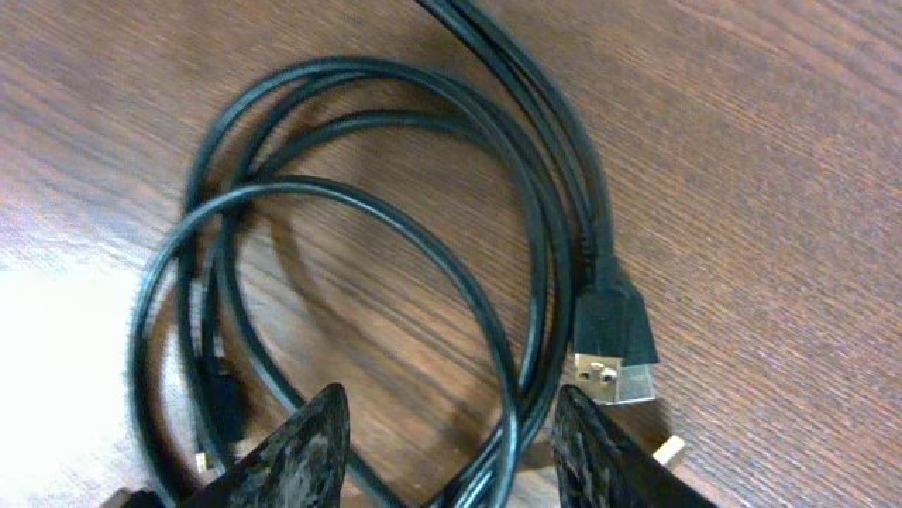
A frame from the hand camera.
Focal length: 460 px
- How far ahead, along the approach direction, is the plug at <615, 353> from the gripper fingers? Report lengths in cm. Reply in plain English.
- Projected onto the approach axis, the distance from the fingertips to the plug at <615, 353> comes to 3.7 centimetres.
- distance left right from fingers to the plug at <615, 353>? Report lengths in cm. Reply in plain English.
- The lateral shift required before the jaws line up with the plug at <615, 353> is 4.9 centimetres to the right.
